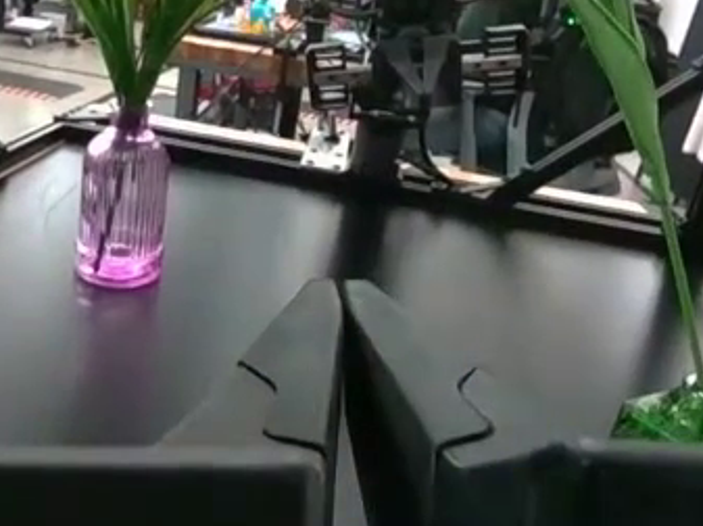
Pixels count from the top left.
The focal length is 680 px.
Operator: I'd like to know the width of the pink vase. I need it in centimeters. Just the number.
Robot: 5.8
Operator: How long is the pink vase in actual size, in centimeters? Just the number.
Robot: 12.4
